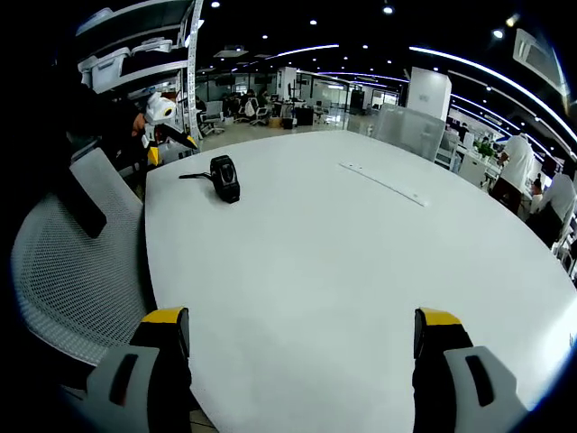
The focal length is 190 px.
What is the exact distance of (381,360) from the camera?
6.41 inches

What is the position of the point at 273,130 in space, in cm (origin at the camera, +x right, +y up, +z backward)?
(-52.0, 215.9, -408.7)

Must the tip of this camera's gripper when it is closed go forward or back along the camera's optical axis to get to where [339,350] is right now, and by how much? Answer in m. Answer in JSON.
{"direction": "forward", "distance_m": 0.052}

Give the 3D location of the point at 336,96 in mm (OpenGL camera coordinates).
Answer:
(1357, 4184, -5275)

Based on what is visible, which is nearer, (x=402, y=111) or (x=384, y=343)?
(x=384, y=343)

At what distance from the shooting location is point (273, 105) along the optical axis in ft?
14.31

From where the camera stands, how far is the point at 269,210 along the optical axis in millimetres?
382

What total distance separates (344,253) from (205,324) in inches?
9.04

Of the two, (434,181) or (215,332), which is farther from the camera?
(434,181)

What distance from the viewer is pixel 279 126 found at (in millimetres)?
4260

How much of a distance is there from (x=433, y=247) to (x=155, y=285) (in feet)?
1.65

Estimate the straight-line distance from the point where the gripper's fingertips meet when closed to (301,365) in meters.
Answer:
0.10

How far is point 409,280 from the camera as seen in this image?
254 millimetres

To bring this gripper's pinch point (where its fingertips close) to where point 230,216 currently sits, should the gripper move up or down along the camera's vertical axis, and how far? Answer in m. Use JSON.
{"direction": "up", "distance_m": 0.073}

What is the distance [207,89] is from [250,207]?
678.2cm

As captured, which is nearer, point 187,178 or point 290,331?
point 290,331

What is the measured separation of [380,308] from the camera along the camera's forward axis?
21.9 cm

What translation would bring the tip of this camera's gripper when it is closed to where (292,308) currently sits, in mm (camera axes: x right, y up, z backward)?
(-8, -44, -96)

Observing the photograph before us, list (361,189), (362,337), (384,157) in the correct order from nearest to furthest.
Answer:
(362,337) → (361,189) → (384,157)

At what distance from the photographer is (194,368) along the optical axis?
143 millimetres

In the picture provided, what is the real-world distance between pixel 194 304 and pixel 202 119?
5.01 metres

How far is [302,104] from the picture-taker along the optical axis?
4330mm

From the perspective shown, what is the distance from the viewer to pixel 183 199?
1.334 feet

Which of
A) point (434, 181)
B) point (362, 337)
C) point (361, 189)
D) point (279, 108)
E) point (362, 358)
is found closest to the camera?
point (362, 358)

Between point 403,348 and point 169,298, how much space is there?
31.5 centimetres

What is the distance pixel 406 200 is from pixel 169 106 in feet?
2.17

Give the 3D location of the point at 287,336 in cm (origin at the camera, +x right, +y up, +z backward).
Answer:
(-1.0, -13.0, -19.0)
